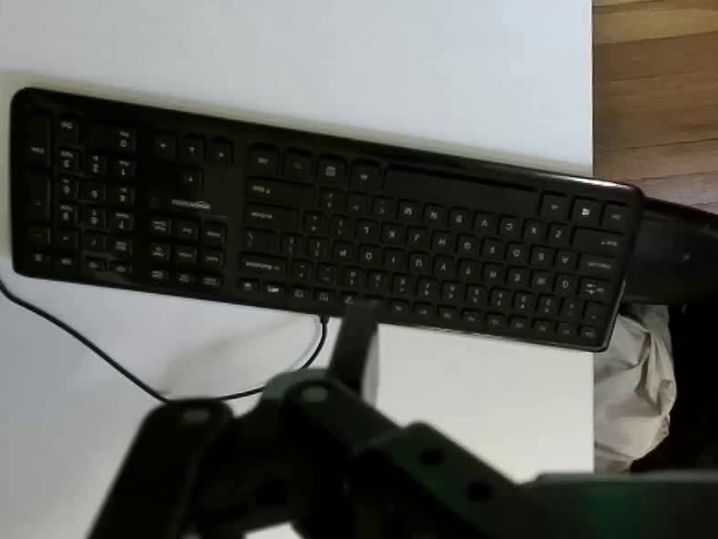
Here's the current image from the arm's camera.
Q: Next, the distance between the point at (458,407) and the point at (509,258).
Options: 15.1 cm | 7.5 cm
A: 15.1 cm
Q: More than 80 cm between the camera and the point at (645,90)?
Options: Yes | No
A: Yes
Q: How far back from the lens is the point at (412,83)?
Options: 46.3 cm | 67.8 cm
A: 46.3 cm
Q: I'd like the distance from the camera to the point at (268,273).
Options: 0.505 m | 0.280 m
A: 0.505 m
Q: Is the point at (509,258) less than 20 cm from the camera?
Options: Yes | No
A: No
